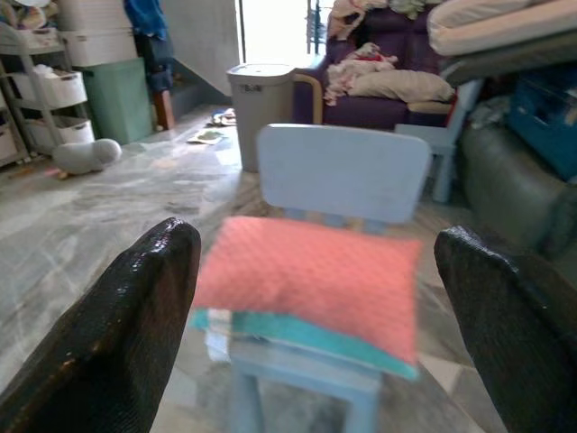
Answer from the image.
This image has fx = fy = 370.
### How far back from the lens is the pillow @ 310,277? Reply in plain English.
Approximately 64.1 cm.

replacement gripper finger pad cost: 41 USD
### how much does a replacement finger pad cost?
A replacement finger pad costs 41 USD.

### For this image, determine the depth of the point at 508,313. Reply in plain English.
I'd estimate 7.0 cm.

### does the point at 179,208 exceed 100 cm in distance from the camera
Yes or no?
Yes

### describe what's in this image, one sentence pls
A wrist or gripper camera view of a living area with a marble-look floor, showing a folded pink and teal item on a small light-blue chair between two dark gripper fingers, with household clutter behind.

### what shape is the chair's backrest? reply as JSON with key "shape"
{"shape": "rounded rectangle"}

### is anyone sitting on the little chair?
No, nobody's on it.

